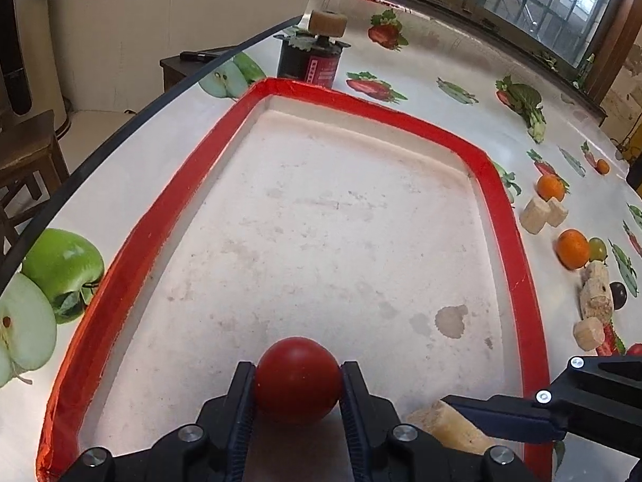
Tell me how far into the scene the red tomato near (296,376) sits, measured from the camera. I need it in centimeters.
From where the picture was taken, the red tomato near (296,376) is about 10.3 cm away.
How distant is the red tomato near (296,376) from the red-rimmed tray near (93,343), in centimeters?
A string stretched from the red-rimmed tray near (93,343) to the red tomato near (296,376) would measure 7.8 cm.
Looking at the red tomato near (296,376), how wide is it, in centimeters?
To fit around the red tomato near (296,376), the fingers should spread 3.0 cm.
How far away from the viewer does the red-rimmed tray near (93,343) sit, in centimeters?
The range from the camera to the red-rimmed tray near (93,343) is 10.6 cm.
